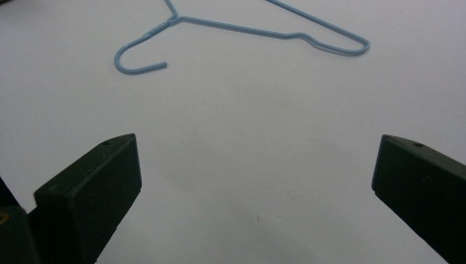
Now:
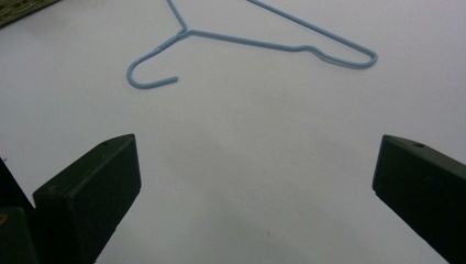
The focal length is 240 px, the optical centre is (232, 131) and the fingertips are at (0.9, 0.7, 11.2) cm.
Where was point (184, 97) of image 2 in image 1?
[173, 83]
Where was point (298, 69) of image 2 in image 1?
[290, 56]
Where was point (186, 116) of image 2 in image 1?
[175, 101]
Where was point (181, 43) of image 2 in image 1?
[172, 29]
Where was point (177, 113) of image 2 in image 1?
[166, 99]
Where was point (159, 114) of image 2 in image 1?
[148, 100]
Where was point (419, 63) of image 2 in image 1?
[411, 51]
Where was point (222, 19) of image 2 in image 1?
[214, 6]
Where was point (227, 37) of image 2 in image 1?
[219, 24]
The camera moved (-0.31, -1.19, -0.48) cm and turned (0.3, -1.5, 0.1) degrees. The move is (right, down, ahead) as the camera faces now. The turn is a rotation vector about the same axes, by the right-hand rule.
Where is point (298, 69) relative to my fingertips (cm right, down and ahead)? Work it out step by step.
Match in image 1: (290, 56)
Lens distortion: small
Corrected for the turn = (290, 56) rotated by (-0.3, 1.5, -0.1) degrees = (296, 57)
Parallax in y = 57 - 69 = -12 px
Pixels from centre = 57 - 131 = -74 px
Depth = (focal length * move down - pixels from centre * move ahead) / parallax = (240 * (-1.19) - (-74) * (-0.48)) / (-12) = (-285.6 - 35.52) / (-12) = -321.12 / (-12) = 26.8 cm
Right of the camera = (x - centre x) * depth / focal length = (298 - 232) * 26.8 / 240 = 7.4 cm
Down from the camera = (y - centre y) * depth / focal length = (69 - 131) * 26.8 / 240 = -6.9 cm
Offset = (right, down, depth) - fingertips = (7.4, -6.9, 26.8) - (0.9, 0.7, 11.2) = (6.5, -7.6, 15.6) cm
Is that point where the fingertips would close? no
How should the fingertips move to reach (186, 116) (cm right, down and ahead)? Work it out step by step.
Match in image 1: (175, 101)
Lens distortion: small
Corrected for the turn = (175, 101) rotated by (-0.3, 1.5, -0.1) degrees = (182, 103)
Parallax in y = 103 - 116 = -13 px
Pixels from centre = 103 - 131 = -28 px
Depth = (focal length * move down - pixels from centre * move ahead) / parallax = (240 * (-1.19) - (-28) * (-0.48)) / (-13) = (-285.6 - 13.44) / (-13) = -299.04 / (-13) = 23.0 cm
Right of the camera = (x - centre x) * depth / focal length = (186 - 232) * 23.0 / 240 = -4.4 cm
Down from the camera = (y - centre y) * depth / focal length = (116 - 131) * 23.0 / 240 = -1.4 cm
Offset = (right, down, depth) - fingertips = (-4.4, -1.4, 23.0) - (0.9, 0.7, 11.2) = (-5.3, -2.1, 11.8) cm
Is that point where the fingertips would close? no
